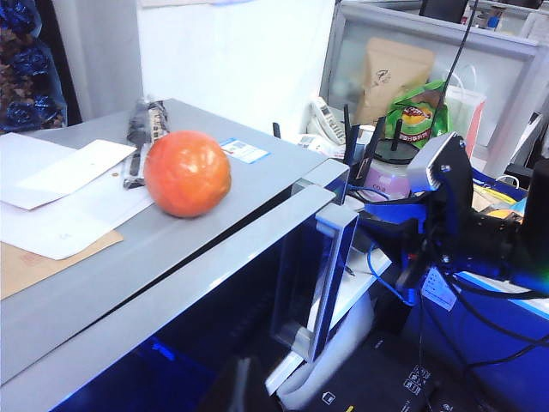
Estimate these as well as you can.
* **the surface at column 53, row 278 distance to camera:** 287 millimetres
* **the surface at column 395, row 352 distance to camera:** 871 millimetres
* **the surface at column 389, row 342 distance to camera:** 890 millimetres
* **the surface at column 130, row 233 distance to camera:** 340 millimetres
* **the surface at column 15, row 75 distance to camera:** 576 millimetres
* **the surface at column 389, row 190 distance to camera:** 928 millimetres
